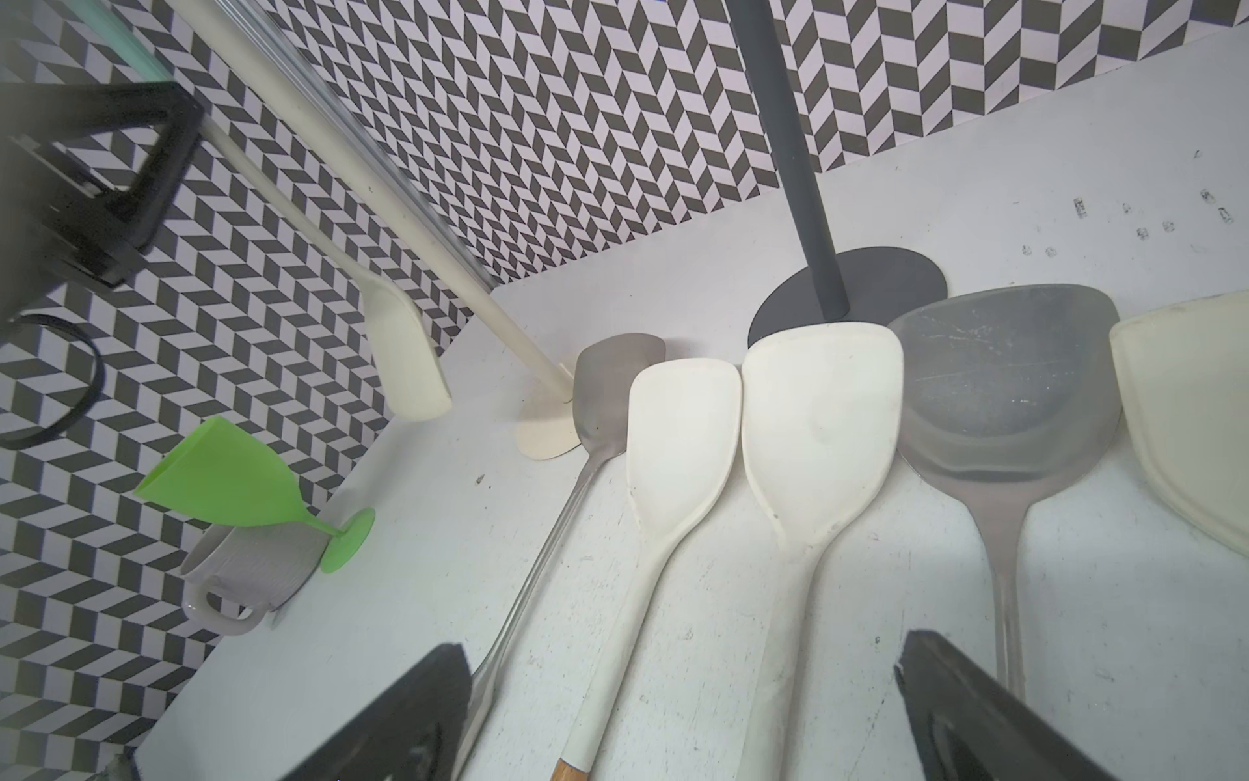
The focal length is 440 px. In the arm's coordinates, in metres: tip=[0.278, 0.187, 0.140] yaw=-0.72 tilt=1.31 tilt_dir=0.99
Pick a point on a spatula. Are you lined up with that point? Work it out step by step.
Spatula: pixel (821, 375)
Spot straight below the gripper: (807, 768)
Gap right in the image ≈ 0.057 m
Gap up in the image ≈ 0.151 m
Image right, in the arm's axes = (cos(yaw), sin(yaw)) = (cos(-0.72), sin(-0.72)) = (0.752, -0.659)
Image up, in the arm's axes = (-sin(yaw), cos(yaw)) = (0.659, 0.752)
Move = gap right · image right + gap up · image up = 0.057 · (0.752, -0.659) + 0.151 · (0.659, 0.752) = (0.142, 0.076) m
Goal = tip + move = (0.278, 0.187) + (0.142, 0.076) = (0.420, 0.263) m
Length of the move = √(0.142² + 0.076²) = 0.161 m
Lined up (within 0.02 m)? 0.161 ≥ 0.02, so no
